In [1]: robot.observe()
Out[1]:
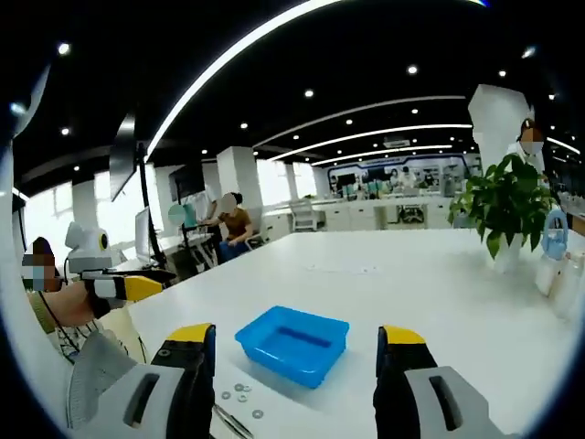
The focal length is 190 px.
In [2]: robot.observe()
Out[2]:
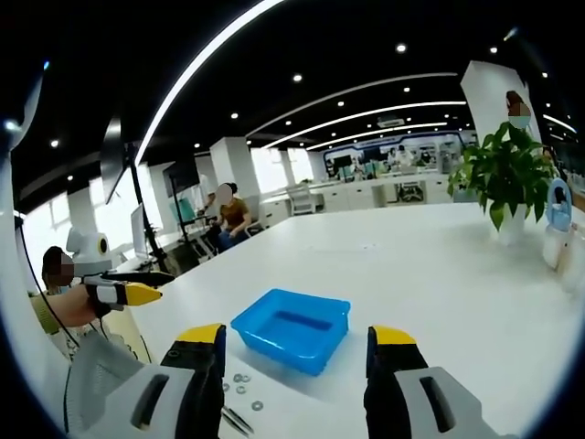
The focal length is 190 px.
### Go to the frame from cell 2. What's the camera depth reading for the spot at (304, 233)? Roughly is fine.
approx. 0.90 meters

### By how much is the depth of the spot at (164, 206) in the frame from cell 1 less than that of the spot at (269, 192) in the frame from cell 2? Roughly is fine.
1.53 meters

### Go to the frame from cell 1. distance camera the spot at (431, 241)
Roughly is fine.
approx. 0.65 meters

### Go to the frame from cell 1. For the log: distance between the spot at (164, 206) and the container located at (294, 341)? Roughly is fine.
approx. 4.77 meters

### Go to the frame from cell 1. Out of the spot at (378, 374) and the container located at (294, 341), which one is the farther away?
the container located at (294, 341)

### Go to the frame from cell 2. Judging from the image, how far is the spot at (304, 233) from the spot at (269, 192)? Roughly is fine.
approx. 4.68 meters

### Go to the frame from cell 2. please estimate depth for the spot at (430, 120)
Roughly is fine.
approx. 3.95 meters

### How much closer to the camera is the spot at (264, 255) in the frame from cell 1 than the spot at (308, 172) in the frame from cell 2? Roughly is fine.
4.37 meters

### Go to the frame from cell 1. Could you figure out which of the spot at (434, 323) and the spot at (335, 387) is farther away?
the spot at (434, 323)

